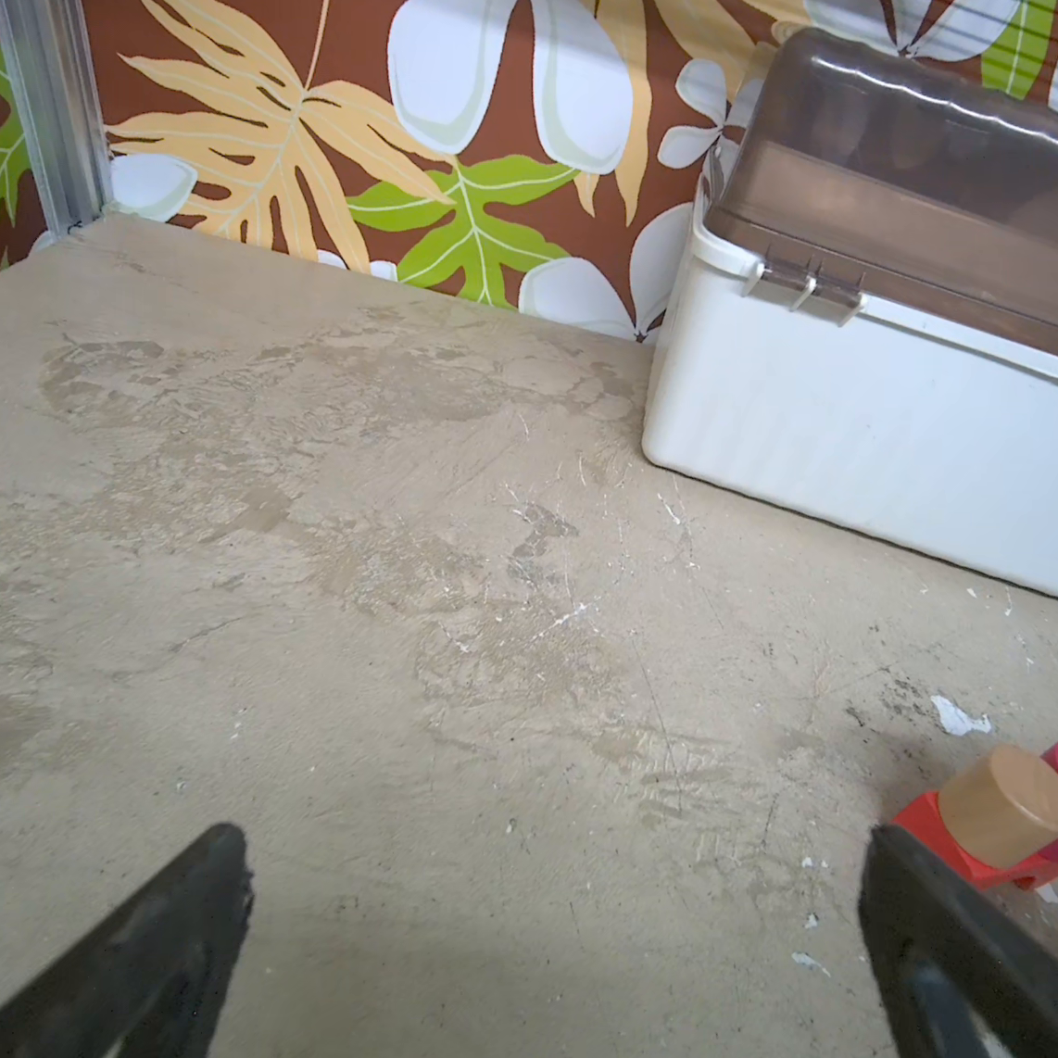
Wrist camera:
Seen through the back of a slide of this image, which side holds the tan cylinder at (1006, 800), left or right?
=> Left.
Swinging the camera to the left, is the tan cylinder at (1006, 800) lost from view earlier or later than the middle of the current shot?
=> Earlier.
